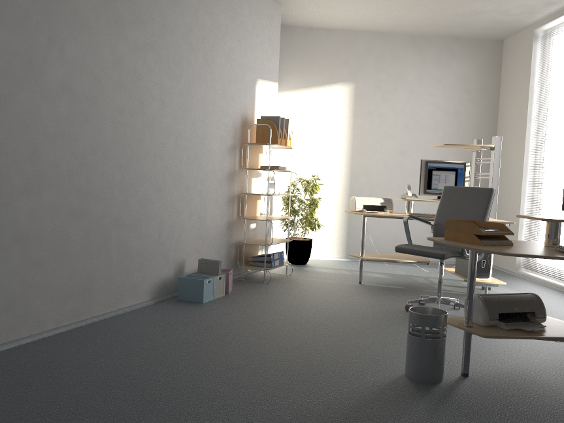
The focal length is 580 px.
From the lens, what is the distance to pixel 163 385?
9.36ft

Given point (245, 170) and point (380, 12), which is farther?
point (380, 12)

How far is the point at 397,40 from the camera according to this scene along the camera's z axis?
7563 mm

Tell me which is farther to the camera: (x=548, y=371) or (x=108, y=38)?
(x=108, y=38)

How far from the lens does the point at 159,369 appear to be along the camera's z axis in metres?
3.08

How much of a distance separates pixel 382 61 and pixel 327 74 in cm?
74

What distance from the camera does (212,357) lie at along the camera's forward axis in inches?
131

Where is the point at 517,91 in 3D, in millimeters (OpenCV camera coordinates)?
(2929, -1484, 7201)

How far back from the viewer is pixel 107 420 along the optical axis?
243 cm

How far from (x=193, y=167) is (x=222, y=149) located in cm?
56

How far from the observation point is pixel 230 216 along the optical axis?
581 centimetres

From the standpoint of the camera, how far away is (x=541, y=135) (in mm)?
6888

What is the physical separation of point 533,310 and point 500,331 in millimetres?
327

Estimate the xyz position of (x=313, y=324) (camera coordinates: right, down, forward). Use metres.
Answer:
(0.23, 0.82, 4.18)

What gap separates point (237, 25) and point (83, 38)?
2218mm

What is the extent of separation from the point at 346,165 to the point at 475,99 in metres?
1.94

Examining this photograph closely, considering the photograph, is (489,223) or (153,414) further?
(489,223)

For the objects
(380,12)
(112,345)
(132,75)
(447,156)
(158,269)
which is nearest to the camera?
(112,345)

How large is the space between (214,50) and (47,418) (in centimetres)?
375

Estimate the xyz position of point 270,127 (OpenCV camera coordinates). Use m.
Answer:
(-0.11, -0.85, 5.88)

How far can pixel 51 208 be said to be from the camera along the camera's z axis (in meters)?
3.61

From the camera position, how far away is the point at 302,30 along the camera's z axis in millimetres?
7468

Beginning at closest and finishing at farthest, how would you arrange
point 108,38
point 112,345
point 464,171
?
point 112,345 → point 108,38 → point 464,171
